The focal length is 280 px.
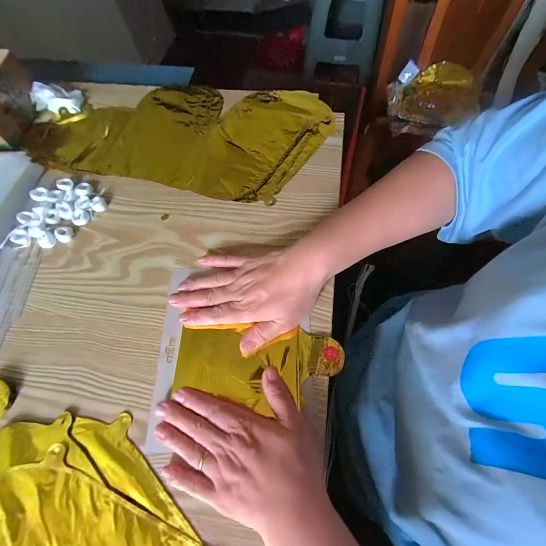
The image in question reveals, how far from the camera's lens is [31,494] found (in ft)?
0.846

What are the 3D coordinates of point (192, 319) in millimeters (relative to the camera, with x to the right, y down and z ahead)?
(-88, 51, 309)

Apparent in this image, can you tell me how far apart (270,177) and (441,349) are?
0.949ft

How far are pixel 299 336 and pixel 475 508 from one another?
0.181 metres

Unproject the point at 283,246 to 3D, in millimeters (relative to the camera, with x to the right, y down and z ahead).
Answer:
(13, -32, 351)

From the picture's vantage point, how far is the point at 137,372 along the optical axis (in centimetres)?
30.3

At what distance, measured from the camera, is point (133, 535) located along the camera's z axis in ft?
0.806

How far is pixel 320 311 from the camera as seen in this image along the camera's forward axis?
316 millimetres

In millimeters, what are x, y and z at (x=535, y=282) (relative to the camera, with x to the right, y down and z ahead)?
(157, 5, 169)

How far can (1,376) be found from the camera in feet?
1.000

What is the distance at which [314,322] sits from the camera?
1.022 ft

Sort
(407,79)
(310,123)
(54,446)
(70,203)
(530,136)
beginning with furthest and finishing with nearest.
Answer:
(407,79)
(310,123)
(70,203)
(54,446)
(530,136)

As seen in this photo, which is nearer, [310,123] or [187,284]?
[187,284]

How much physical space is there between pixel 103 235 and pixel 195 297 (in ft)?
0.548

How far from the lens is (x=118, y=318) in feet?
1.071

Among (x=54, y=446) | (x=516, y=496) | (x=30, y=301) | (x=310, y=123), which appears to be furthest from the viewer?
(x=310, y=123)

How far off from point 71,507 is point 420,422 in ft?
1.063

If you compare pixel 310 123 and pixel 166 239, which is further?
pixel 310 123

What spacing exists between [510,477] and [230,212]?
1.138ft

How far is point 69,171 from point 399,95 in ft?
2.804

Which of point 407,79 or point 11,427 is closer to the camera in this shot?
point 11,427

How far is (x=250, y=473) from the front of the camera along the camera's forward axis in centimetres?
23.0

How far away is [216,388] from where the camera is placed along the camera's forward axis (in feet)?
0.950
